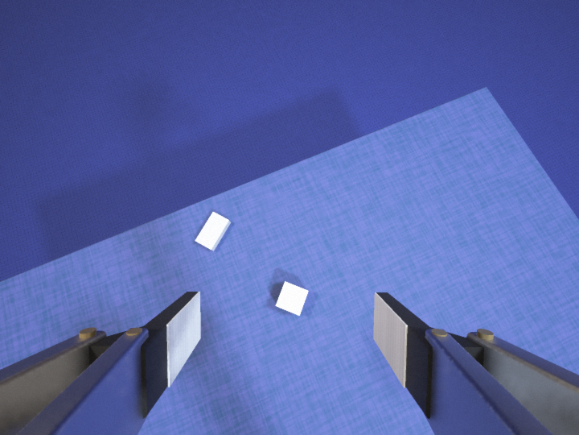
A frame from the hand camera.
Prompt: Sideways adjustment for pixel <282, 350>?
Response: left by 0.008 meters

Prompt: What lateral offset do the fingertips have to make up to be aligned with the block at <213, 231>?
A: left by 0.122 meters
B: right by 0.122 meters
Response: A

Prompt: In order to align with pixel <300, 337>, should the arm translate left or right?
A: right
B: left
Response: A

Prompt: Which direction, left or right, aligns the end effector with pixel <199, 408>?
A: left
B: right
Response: A

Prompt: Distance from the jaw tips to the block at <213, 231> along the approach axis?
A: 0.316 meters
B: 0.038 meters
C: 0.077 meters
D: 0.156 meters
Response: A

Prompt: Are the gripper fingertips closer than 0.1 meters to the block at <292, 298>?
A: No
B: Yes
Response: A

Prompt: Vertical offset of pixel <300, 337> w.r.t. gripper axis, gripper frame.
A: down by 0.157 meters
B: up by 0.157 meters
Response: A

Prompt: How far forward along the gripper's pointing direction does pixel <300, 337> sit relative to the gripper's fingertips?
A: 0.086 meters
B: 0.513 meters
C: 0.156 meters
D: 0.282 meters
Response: D

